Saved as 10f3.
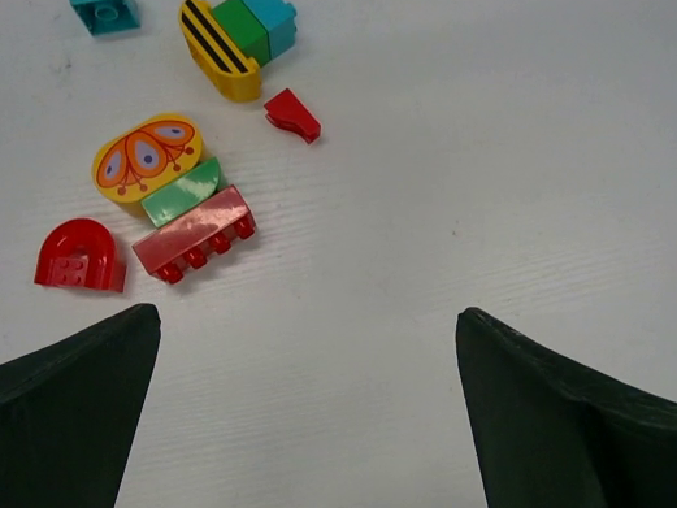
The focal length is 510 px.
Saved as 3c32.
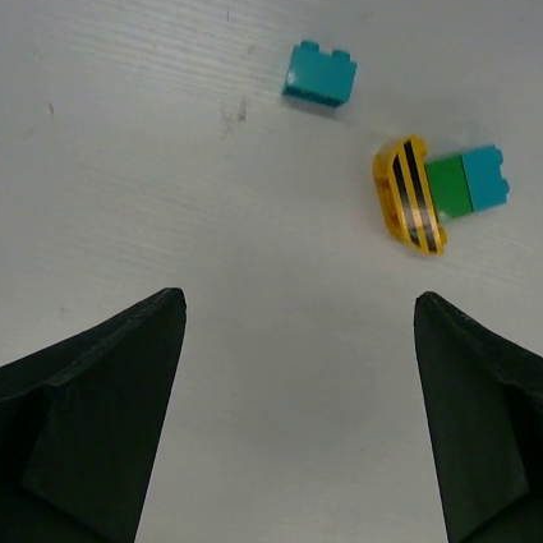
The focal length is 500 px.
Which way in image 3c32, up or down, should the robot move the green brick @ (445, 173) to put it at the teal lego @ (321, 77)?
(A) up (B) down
A
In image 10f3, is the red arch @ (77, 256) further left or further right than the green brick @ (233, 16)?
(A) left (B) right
A
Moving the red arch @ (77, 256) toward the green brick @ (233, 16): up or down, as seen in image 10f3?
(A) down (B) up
B
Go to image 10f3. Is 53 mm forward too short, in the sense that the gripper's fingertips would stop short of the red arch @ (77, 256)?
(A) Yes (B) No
A
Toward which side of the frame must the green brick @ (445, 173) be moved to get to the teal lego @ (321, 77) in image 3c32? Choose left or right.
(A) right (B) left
B
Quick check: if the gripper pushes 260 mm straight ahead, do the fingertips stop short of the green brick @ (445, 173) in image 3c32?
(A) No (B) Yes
A
